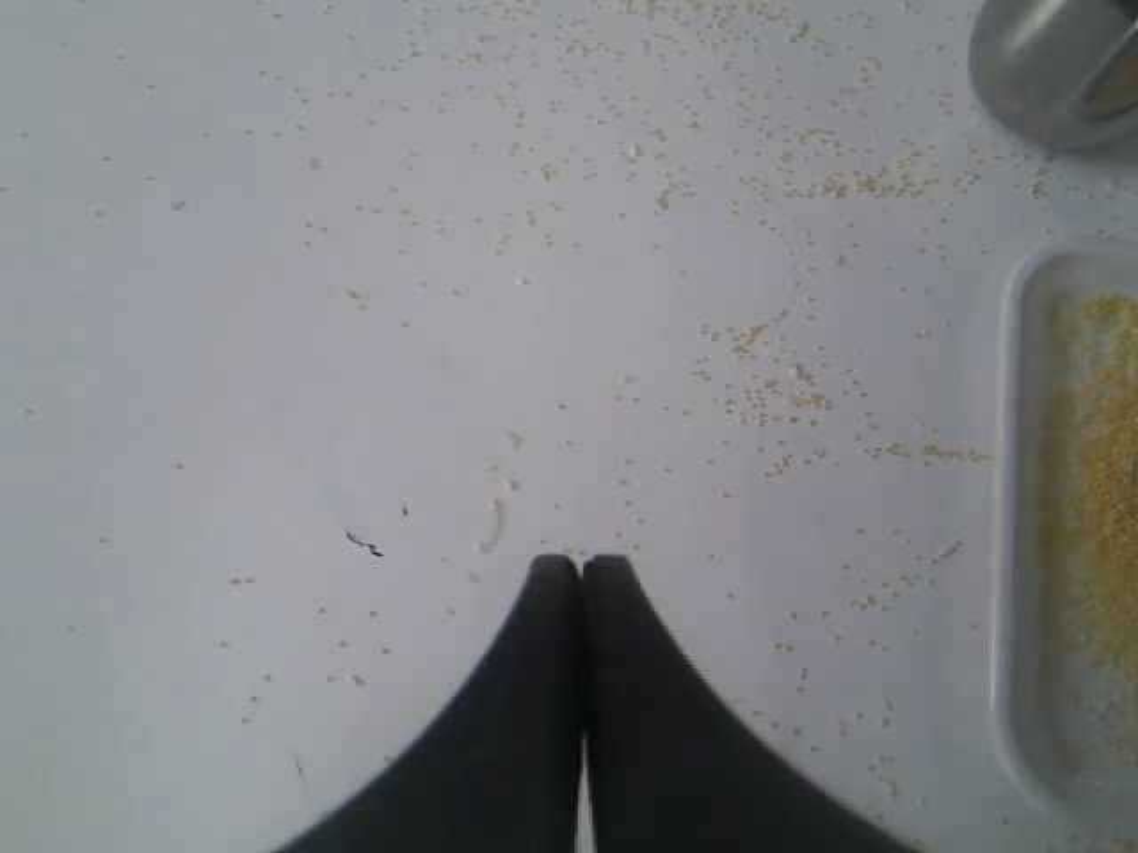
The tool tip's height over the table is one hundred seventy-four millimetres.
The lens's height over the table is two hundred ninety-seven millimetres.
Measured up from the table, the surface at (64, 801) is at zero millimetres.
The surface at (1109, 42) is fifty-seven millimetres above the table.
